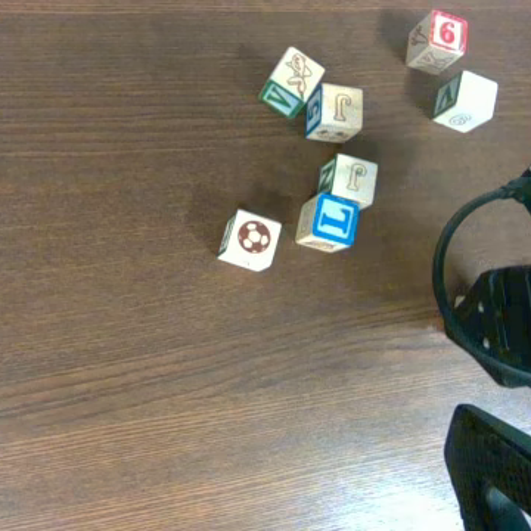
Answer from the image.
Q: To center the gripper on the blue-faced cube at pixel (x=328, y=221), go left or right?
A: Right, as far as I can tell.
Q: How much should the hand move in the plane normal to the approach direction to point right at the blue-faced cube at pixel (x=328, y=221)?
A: Move 0.074m right and 0.041m down.
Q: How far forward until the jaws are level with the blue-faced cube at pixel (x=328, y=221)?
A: Approximately 0.227m.
